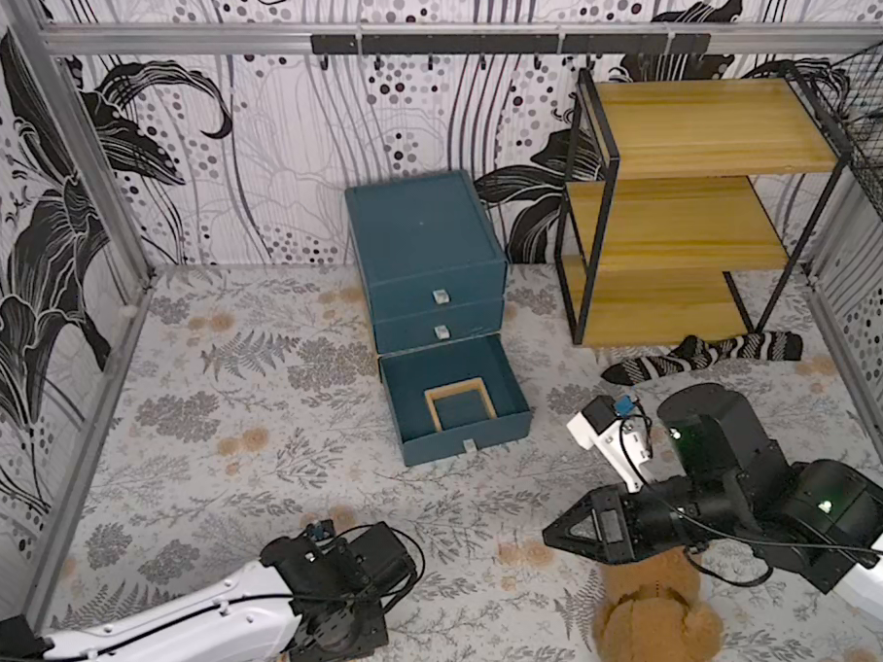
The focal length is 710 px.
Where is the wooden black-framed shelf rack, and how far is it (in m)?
(662, 192), 1.136 m
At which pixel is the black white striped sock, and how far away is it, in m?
(691, 354), 1.094 m
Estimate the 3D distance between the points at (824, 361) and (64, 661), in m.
1.08
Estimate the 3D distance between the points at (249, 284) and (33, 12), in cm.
49.2
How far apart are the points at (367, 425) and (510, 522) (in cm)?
25.2
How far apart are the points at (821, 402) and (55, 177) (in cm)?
116.5
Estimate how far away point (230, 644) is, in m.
0.53
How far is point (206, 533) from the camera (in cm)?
93.6
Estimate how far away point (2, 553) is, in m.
0.91
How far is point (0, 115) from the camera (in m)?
0.89
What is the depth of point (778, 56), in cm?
99.2
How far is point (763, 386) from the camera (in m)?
1.08
